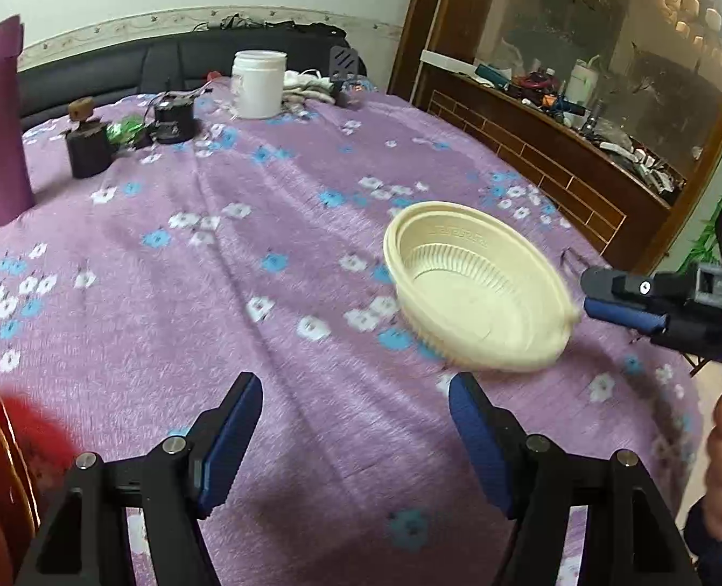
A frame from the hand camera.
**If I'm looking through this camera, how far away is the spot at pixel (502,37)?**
1.057m

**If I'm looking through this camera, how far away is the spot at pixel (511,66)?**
1.046m

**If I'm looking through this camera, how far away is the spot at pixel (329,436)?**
0.159m

